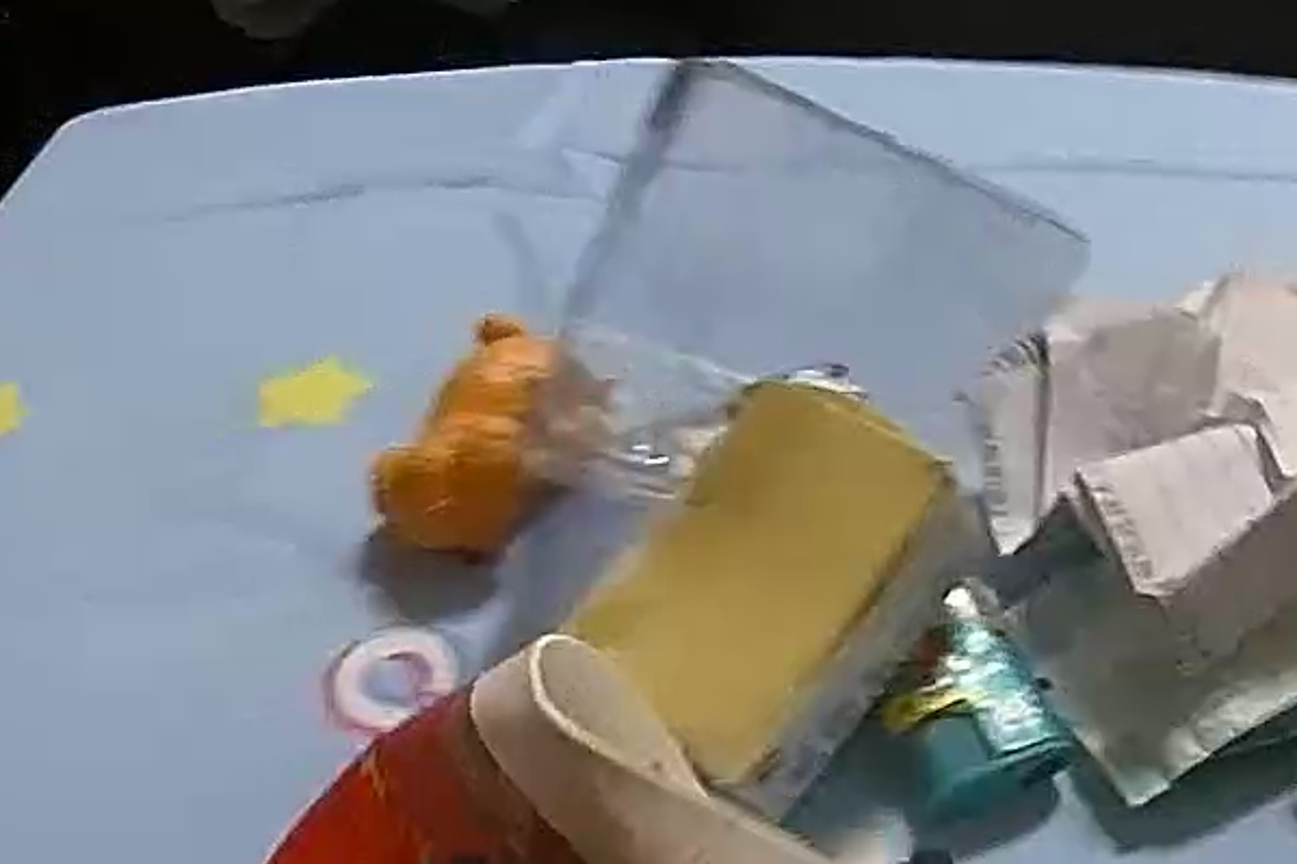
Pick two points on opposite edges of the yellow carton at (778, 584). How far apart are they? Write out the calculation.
Actual size ≈ 3.8 cm
Edges: (672, 503), (890, 671)
Size in pixels = sqrt((890 - 672)^2 + (671 - 503)^2) = 275 px
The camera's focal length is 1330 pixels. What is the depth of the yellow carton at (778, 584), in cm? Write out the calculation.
Distance = focal length * actual size / size in pixels = 1330 * 3.8 / 275 = 18.4 cm
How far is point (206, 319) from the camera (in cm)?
27.5
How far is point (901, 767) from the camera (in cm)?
18.1
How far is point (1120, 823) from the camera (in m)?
0.175
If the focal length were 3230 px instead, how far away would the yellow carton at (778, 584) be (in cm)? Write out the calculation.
Distance = focal length * actual size / size in pixels = 3230 * 3.8 / 275 = 44.6 cm
